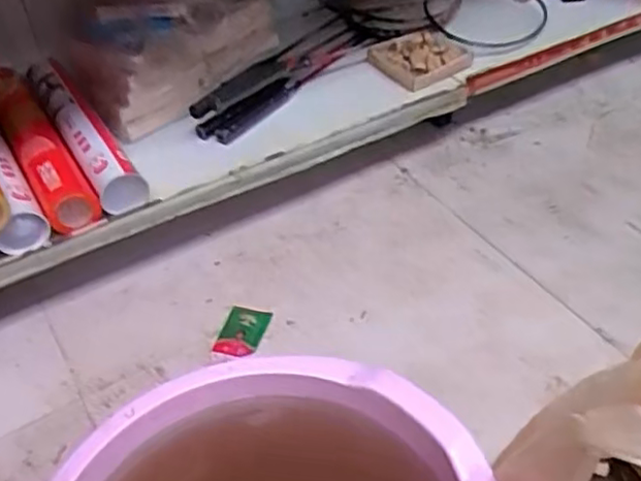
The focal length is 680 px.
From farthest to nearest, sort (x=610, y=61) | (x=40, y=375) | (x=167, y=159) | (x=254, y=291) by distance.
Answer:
1. (x=610, y=61)
2. (x=167, y=159)
3. (x=254, y=291)
4. (x=40, y=375)

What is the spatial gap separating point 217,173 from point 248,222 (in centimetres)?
8.6

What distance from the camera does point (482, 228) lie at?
3.443ft

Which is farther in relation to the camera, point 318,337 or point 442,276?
point 442,276

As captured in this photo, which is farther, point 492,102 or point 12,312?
point 492,102

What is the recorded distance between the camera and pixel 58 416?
2.606 ft

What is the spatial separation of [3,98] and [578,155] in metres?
0.928

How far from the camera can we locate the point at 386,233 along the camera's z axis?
1.060 m

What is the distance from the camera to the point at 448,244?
102.6 cm

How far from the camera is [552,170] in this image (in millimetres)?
1159

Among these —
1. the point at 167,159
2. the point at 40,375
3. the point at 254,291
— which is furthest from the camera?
the point at 167,159

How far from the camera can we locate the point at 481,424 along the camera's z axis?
2.715ft

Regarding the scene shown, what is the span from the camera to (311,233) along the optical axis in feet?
3.358

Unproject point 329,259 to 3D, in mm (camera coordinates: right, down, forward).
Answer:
(14, 28, 1003)

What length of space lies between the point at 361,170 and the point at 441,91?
207mm

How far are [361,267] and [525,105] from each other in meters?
0.542

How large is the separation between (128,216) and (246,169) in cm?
17.6

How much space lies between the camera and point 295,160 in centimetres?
101.0

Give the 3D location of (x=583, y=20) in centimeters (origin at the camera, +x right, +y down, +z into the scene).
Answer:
(55.0, -46.1, 141.4)

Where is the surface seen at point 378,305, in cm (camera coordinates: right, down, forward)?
(7.9, 8.8, 92.8)

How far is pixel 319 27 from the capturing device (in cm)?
129.1

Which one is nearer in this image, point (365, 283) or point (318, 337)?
point (318, 337)

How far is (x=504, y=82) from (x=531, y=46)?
128 millimetres
